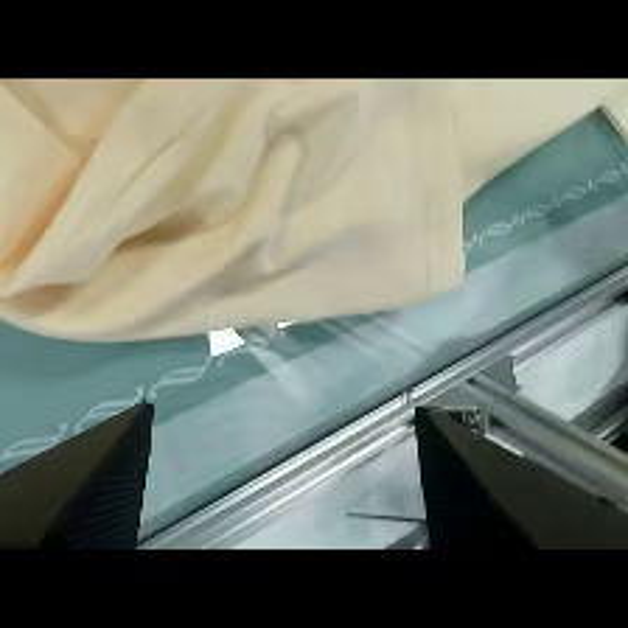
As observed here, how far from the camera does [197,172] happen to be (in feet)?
0.901

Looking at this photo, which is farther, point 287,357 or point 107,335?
point 287,357

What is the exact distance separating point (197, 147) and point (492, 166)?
0.610 feet

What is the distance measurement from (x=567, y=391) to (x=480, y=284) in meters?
0.163

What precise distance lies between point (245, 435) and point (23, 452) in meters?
0.110

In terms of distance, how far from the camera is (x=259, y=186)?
0.294 m

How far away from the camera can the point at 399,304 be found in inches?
14.35

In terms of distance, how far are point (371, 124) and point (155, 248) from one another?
0.119 meters

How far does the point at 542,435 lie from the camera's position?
14.85 inches

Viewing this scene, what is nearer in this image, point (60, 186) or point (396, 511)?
point (60, 186)

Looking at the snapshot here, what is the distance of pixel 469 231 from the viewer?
38.8cm

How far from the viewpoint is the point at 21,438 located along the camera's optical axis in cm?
27.7

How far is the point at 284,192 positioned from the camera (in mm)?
302

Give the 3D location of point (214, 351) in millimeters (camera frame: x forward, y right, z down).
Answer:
(316, -37, 13)

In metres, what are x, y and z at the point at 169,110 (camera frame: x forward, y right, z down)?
(0.261, -0.048, -0.083)

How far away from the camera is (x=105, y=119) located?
0.816ft

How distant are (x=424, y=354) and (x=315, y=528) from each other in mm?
124

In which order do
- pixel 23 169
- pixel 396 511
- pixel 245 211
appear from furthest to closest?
pixel 396 511
pixel 245 211
pixel 23 169

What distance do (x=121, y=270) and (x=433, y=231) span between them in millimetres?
174

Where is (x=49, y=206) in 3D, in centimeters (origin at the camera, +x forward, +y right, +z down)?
(24.7, -8.9, -4.4)

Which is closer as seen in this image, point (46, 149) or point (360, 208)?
point (46, 149)

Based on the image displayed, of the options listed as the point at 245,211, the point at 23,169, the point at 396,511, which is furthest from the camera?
the point at 396,511

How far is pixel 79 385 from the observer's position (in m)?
0.284
